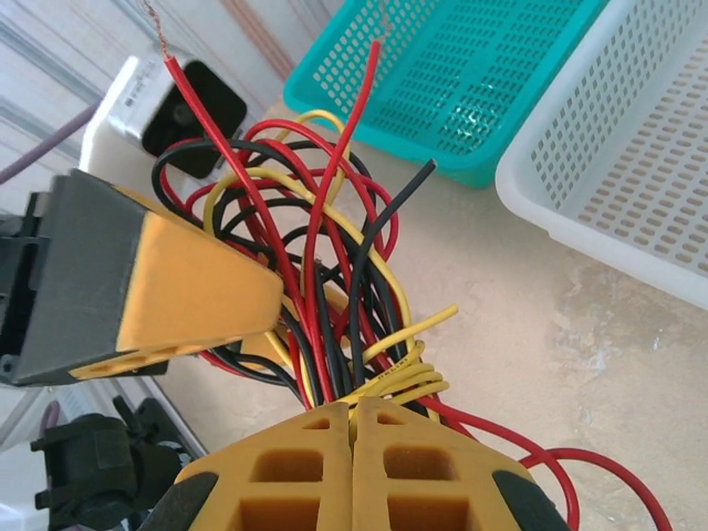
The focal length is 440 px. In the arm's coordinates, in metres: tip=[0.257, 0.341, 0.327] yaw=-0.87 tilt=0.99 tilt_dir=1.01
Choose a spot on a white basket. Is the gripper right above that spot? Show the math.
White basket: pixel (603, 166)
Where the gripper would land: (519, 460)
Offset right in the picture ~ 0.111 m
Offset up in the picture ~ 0.242 m
Picture right, in the arm's axes = (cos(yaw), sin(yaw)) = (cos(-0.87), sin(-0.87)) = (0.645, -0.764)
Picture up, in the arm's axes = (-sin(yaw), cos(yaw)) = (0.764, 0.645)
Move = offset right * picture right + offset up * picture up = 0.111 * (0.645, -0.764) + 0.242 * (0.764, 0.645) = (0.256, 0.071) m
Target = tip + move = (0.257, 0.341) + (0.256, 0.071) = (0.513, 0.412) m
Distance to move = sqrt(0.256**2 + 0.071**2) = 0.266 m
Lined up (within 0.02 m)? 0.266 >= 0.02, so no
